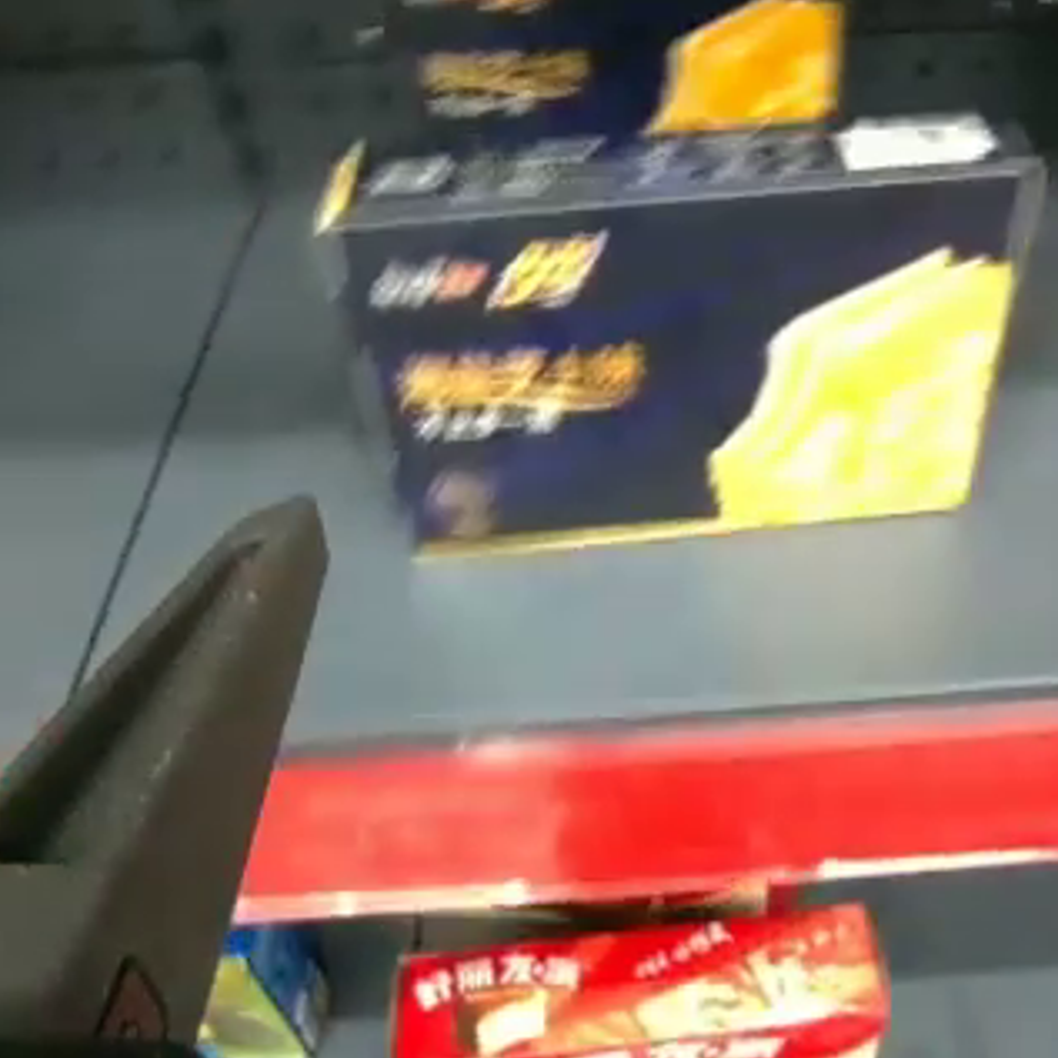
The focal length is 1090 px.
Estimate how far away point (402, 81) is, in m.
0.41
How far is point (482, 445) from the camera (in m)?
0.30
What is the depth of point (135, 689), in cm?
9.0
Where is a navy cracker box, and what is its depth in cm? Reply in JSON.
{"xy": [672, 322], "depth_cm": 28.3}
